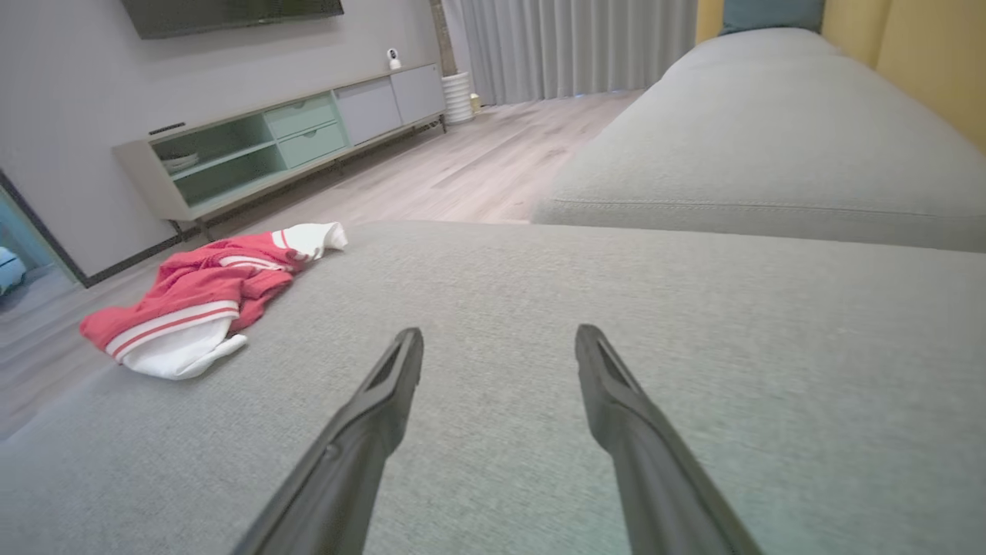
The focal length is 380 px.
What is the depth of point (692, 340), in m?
0.198
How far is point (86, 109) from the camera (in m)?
1.528
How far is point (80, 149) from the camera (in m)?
1.538
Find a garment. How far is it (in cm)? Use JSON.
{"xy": [201, 308], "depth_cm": 30.2}
